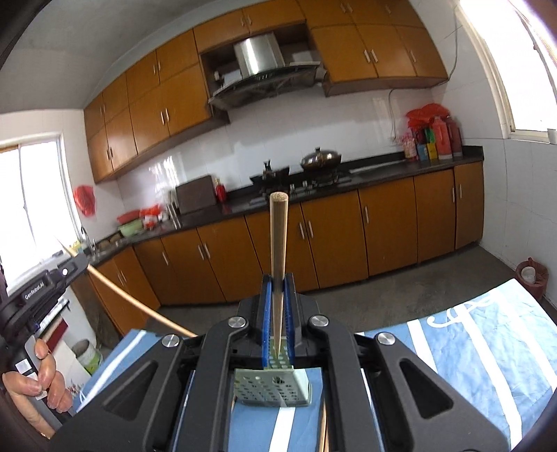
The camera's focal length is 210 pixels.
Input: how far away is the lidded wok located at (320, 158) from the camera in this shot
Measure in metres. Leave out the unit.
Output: 1.44
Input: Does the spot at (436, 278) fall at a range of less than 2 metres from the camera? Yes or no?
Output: Yes.
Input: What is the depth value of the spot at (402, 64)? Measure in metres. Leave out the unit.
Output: 1.11
